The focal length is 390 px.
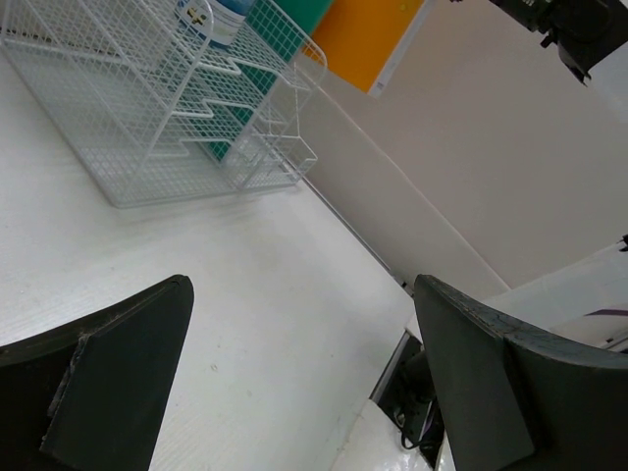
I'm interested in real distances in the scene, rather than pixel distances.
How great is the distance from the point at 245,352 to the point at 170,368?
31.7 centimetres

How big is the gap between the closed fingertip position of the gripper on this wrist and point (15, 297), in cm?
29.9

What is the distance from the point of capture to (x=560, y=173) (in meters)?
0.687

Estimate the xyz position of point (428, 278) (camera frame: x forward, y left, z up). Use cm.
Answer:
(13.4, -3.9, -1.3)

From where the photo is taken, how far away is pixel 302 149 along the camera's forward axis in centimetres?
90.3

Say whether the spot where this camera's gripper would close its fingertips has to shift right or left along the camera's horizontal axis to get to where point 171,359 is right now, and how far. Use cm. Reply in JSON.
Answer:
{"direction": "left", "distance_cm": 4.2}

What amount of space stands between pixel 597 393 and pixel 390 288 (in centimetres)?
70.9

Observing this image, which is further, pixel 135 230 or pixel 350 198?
pixel 350 198

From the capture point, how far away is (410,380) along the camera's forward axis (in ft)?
1.862

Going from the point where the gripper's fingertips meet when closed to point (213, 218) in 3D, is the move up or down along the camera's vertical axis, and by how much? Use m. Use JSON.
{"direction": "up", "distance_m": 0.049}

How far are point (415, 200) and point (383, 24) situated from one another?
1.274 feet

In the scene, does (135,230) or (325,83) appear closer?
(135,230)

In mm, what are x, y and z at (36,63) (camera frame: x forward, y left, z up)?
(521, 384, 244)

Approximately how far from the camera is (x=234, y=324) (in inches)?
17.59

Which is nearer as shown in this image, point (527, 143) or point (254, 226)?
point (254, 226)

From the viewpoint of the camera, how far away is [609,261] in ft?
1.346

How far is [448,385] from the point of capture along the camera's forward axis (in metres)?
0.109

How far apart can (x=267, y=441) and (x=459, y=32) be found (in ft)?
2.408

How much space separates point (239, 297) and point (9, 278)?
0.231 meters

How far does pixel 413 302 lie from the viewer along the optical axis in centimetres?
76.9

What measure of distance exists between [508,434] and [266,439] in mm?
351

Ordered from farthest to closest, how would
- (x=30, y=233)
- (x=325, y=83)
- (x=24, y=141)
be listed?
(x=325, y=83) → (x=24, y=141) → (x=30, y=233)

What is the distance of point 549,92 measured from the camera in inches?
26.08

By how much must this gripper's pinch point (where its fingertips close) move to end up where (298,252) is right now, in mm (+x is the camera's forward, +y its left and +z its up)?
(480, 23, -3)

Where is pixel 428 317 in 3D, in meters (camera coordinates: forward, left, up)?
(0.128, -0.037, -0.026)

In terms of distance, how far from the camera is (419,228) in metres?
0.829

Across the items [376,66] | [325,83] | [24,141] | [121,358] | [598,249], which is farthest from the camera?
[325,83]
